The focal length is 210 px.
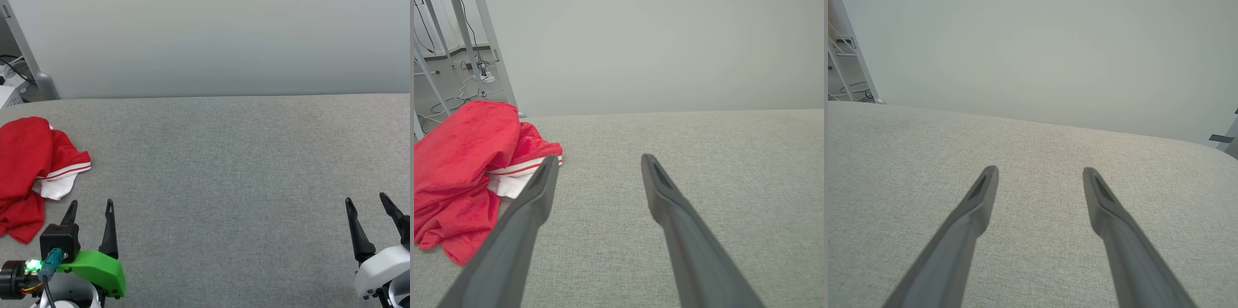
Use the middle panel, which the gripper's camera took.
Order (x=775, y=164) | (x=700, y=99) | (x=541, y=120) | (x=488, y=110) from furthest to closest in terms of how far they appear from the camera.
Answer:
(x=700, y=99) → (x=541, y=120) → (x=775, y=164) → (x=488, y=110)

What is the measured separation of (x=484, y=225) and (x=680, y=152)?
281 millimetres

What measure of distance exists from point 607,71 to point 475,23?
8.798 ft

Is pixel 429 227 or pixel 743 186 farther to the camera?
pixel 743 186

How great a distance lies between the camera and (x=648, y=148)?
341mm

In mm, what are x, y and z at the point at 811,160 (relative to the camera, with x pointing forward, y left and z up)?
(327, -276, -9)

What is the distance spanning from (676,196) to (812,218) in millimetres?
264

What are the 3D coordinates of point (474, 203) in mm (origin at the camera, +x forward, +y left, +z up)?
(220, 165, -57)

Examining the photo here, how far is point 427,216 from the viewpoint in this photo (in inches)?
7.90

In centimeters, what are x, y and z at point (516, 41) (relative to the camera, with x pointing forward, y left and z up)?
(54.5, 29.1, 32.1)

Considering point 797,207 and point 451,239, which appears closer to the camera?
point 451,239

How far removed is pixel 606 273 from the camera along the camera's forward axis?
20.4cm

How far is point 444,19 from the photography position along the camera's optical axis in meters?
2.15

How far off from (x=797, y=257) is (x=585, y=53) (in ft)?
1.93

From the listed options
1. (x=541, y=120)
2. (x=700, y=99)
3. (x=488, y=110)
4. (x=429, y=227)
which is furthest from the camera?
(x=700, y=99)

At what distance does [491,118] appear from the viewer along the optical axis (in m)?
0.27

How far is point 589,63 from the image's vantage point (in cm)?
59.1

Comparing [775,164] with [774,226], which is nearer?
[774,226]

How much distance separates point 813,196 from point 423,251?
18.29 inches

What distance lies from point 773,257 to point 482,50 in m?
3.22

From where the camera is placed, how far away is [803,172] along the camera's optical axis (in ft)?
1.01

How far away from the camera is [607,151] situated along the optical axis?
33.5 centimetres

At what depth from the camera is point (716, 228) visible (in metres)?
0.24
